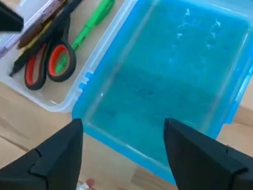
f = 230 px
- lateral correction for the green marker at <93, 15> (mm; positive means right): -30
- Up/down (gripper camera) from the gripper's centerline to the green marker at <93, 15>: up
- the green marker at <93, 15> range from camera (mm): 292
